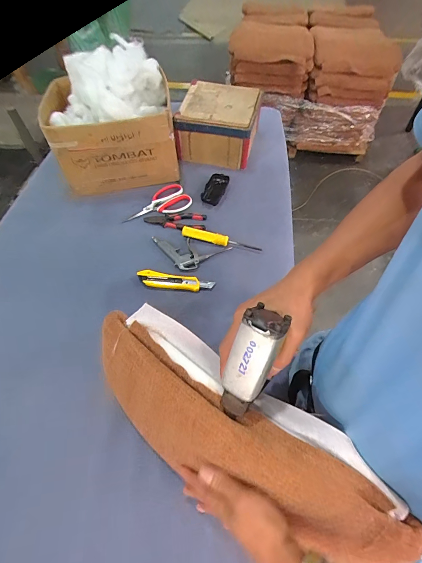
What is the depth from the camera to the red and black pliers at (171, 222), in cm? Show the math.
Edge pixels: (143, 221), (205, 220)
Real span across the view ~ 15.9 cm
Apparent span = sqrt((205 - 143)**2 + (221 - 220)**2) = 62 px
Focal length ~ 290 px
Depth = focal length * real span / apparent span = 290 * 15.9 / 62 = 74.4 cm
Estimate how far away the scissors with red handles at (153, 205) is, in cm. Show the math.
Edge pixels: (125, 222), (180, 184)
Real span across the view ~ 18.1 cm
Apparent span = sqrt((180 - 125)**2 + (222 - 184)**2) = 67 px
Depth = focal length * real span / apparent span = 290 * 18.1 / 67 = 78.3 cm
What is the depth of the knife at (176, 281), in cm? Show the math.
Edge pixels: (137, 276), (213, 287)
Real span across the view ~ 17.2 cm
Apparent span = sqrt((213 - 137)**2 + (287 - 276)**2) = 77 px
Depth = focal length * real span / apparent span = 290 * 17.2 / 77 = 64.8 cm
